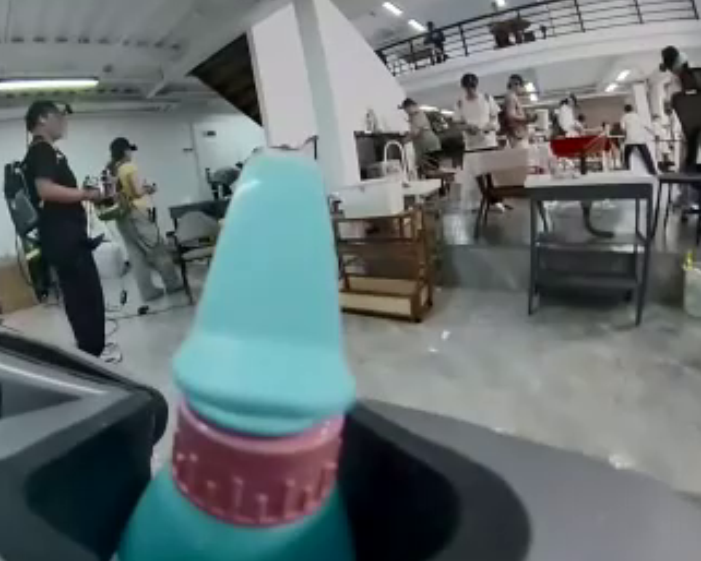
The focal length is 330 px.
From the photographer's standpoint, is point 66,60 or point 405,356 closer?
point 405,356

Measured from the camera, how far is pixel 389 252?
2434 mm

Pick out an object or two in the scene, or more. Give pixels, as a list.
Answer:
- spray bottle (245, 551)

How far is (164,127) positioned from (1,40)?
280.5cm

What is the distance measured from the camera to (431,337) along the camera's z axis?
1956 mm

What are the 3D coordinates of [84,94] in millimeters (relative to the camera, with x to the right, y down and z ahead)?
(-3572, -2607, 3121)

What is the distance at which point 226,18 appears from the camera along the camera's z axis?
2.530 meters

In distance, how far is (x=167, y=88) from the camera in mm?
3854

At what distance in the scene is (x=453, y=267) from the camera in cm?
262.3

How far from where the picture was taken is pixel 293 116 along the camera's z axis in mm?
3334

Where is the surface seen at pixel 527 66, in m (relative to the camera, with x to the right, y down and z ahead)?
(3.662, -3.859, 5.639)

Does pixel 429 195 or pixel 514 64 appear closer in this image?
pixel 429 195

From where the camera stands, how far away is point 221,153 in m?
5.020

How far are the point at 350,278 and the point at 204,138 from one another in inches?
154.15

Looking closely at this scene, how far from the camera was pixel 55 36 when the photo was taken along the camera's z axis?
1.796 metres

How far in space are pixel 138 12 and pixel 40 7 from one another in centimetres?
94.3

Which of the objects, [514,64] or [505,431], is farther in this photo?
[514,64]

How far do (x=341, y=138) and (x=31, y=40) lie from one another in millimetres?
3241
